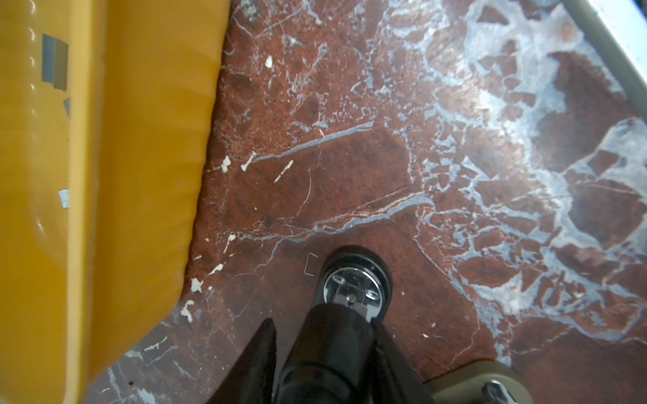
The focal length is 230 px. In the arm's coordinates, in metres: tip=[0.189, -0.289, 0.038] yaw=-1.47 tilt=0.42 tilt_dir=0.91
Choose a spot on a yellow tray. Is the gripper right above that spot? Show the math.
Yellow tray: at (147, 175)
Spot straight below the gripper: (338, 290)
Error right in the picture: about -0.065 m
Error up in the picture: about 0.060 m
Picture right, in the arm's axes = (cos(yaw), sin(yaw)) = (cos(-1.47), sin(-1.47)) = (0.101, -0.995)
Picture up, in the arm's axes = (-sin(yaw), cos(yaw)) = (0.995, 0.101)
Move = error right * picture right + error up * picture up = -0.065 * (0.101, -0.995) + 0.060 * (0.995, 0.101) = (0.053, 0.071) m
Goal = tip + move = (0.189, -0.289) + (0.053, 0.071) = (0.242, -0.218) m
Distance to move = sqrt(0.053^2 + 0.071^2) = 0.089 m
Lined up (within 0.02 m)? 0.089 >= 0.02, so no
